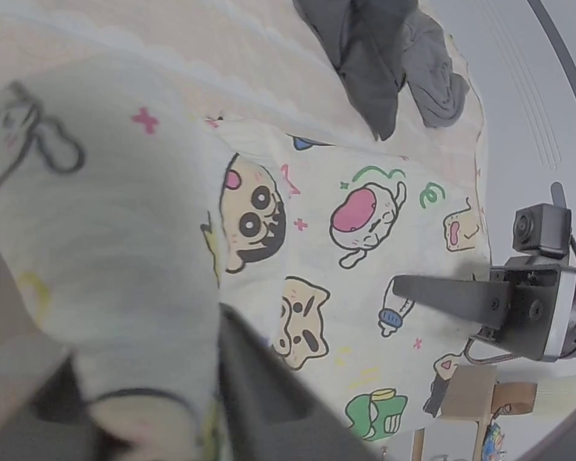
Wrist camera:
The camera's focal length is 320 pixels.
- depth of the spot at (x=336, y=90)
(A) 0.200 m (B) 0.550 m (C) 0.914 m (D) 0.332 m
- D
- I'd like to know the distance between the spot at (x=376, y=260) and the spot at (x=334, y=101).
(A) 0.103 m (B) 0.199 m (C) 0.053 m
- B
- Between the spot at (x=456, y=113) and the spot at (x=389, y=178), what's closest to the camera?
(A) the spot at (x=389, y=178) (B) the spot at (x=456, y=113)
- A
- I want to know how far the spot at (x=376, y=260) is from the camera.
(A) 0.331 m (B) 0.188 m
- B
